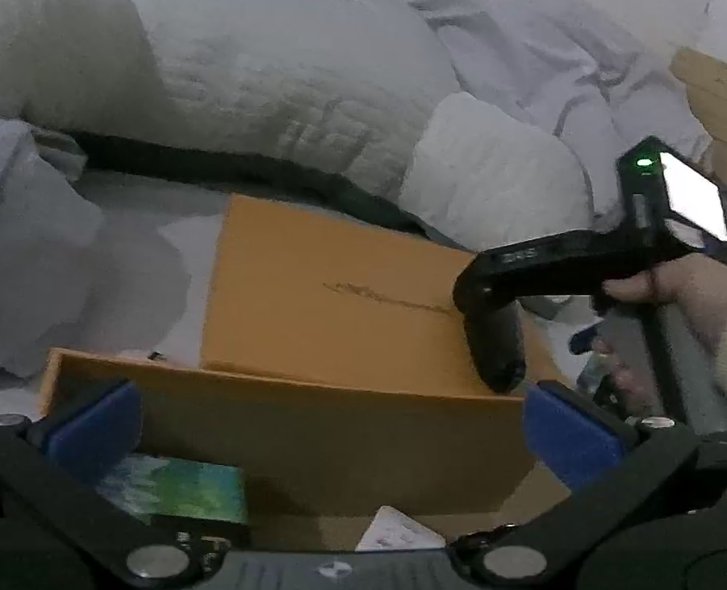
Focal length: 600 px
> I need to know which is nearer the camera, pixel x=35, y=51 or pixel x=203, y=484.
pixel x=203, y=484
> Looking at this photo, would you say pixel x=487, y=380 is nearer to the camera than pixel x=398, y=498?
no
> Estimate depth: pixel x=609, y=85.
101.8 centimetres
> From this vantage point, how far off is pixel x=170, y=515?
24.6 centimetres
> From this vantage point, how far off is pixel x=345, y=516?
33.9 centimetres
